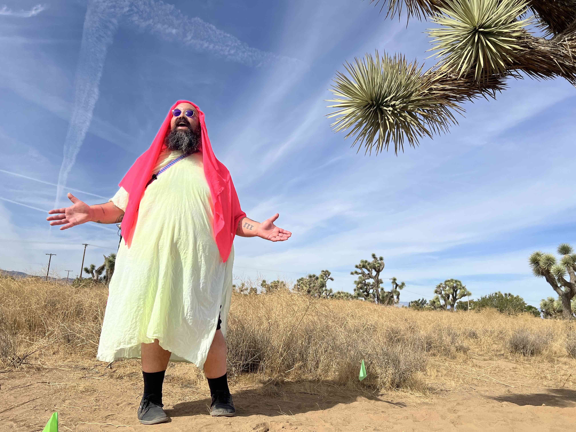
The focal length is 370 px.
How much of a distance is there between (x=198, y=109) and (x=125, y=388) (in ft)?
8.74

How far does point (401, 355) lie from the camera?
4.48m

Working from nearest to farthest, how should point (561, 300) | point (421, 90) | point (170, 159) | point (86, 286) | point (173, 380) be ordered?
point (170, 159)
point (173, 380)
point (421, 90)
point (86, 286)
point (561, 300)

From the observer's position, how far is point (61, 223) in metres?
2.58

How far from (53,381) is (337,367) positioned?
9.55 ft

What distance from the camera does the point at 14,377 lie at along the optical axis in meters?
3.53

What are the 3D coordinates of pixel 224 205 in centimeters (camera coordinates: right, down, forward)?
(-49, -8, 282)

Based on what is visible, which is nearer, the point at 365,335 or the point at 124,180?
the point at 124,180

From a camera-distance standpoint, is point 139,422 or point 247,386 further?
point 247,386

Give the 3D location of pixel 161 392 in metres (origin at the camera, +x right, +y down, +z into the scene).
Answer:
(-0.90, 1.25, 2.62)

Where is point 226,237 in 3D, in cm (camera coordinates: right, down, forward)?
(-46, 16, 277)

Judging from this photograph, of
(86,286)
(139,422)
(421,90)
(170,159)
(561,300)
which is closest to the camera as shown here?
(139,422)

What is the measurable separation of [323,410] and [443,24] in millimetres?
4762

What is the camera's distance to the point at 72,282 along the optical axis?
8359mm

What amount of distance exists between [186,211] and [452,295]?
26110 mm

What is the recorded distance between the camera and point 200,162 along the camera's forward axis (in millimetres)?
3025

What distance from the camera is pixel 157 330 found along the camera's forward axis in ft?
7.67

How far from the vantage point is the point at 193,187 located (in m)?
2.76

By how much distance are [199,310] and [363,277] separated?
21.5 m

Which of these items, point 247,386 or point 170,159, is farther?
point 247,386

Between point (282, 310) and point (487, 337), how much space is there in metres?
6.31

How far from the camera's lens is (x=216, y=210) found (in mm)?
2758

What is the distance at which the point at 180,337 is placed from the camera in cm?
245
